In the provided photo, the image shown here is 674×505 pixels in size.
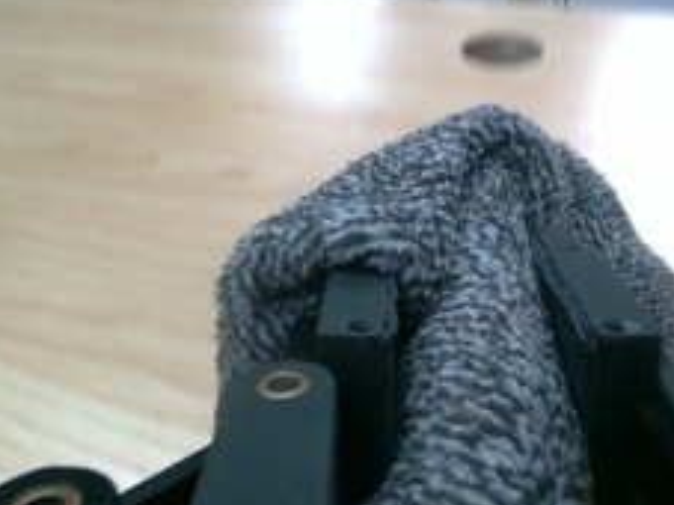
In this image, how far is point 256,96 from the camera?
35.5cm

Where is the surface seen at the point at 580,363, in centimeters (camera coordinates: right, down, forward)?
(2.9, 1.3, 7.3)

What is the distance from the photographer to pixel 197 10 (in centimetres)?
46.8

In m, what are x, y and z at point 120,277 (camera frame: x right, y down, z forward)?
(-0.079, 0.009, 0.250)

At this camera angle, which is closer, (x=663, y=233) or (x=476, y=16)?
(x=663, y=233)

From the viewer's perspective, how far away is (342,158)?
30.0 cm

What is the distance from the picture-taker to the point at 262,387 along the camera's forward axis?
69 mm

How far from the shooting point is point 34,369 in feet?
0.717

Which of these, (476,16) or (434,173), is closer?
(434,173)

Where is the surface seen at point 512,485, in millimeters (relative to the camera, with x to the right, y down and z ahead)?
(18, 24, 66)

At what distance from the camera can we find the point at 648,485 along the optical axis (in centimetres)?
6.8

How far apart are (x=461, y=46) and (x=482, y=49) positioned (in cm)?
1.4

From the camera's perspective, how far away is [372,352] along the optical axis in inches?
2.85

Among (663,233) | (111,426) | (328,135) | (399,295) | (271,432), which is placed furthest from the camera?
(328,135)

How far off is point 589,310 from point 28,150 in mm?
319

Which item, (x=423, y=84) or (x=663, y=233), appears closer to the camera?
(x=663, y=233)

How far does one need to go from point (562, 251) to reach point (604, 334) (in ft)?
0.080

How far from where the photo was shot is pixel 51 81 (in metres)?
0.393

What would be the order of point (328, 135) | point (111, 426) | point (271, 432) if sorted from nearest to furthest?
point (271, 432) < point (111, 426) < point (328, 135)

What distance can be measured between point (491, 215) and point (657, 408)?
3.8 centimetres

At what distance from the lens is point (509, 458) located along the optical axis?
6.7cm

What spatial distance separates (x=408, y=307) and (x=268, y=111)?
0.274 metres

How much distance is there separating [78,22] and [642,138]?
38.5cm
